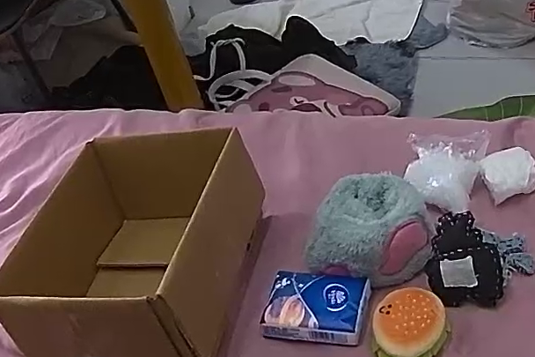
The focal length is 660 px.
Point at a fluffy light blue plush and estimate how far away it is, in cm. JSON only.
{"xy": [370, 223], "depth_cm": 45.2}
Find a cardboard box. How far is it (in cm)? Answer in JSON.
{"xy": [126, 271], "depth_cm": 54.5}
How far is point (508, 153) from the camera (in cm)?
51.2
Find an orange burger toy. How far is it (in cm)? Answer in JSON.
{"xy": [409, 323], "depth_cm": 41.5}
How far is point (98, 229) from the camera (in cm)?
55.8
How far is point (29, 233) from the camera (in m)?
0.469
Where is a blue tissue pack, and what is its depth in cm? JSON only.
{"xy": [311, 307], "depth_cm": 45.0}
